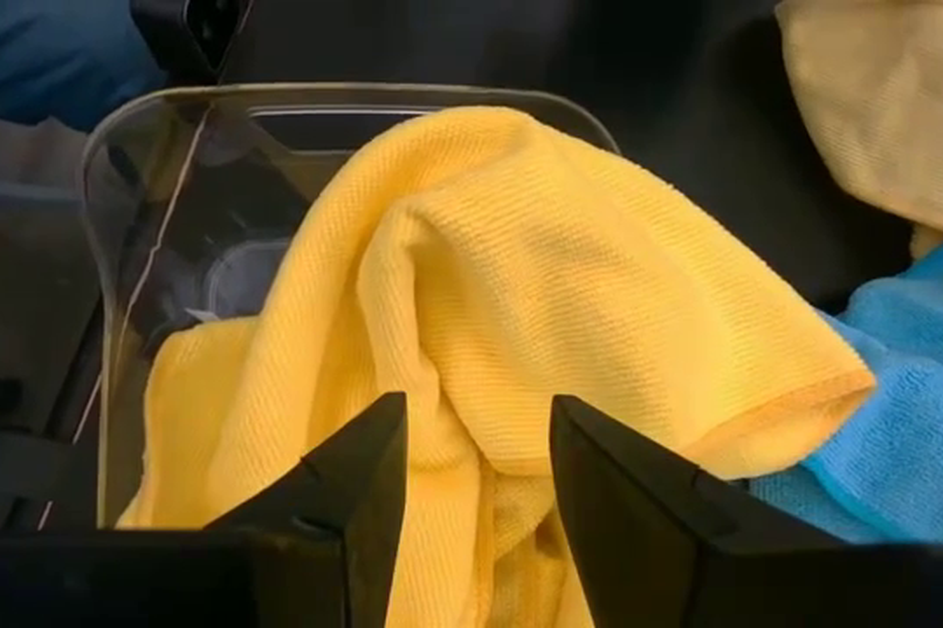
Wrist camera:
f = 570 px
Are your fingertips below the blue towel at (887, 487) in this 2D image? No.
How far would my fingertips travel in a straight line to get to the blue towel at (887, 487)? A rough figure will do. 0.19 m.
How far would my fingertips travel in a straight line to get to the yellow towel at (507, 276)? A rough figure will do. 0.06 m.
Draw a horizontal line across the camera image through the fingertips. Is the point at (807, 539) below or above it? Below.
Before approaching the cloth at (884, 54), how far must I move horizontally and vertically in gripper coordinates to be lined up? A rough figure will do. Right by 0.22 m and up by 0.08 m.
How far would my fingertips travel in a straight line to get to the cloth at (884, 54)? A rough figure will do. 0.32 m.
